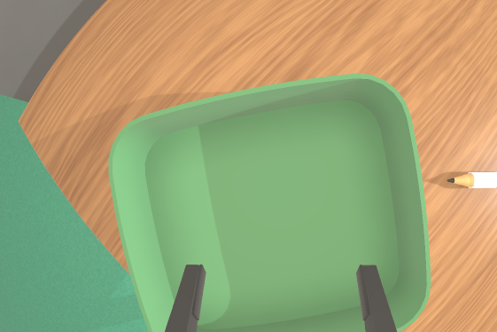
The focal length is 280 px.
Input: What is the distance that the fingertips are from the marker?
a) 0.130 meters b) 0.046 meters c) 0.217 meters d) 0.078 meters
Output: c)
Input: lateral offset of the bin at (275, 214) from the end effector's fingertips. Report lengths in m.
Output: 0.005 meters left
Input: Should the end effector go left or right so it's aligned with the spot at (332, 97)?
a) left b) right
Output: b)
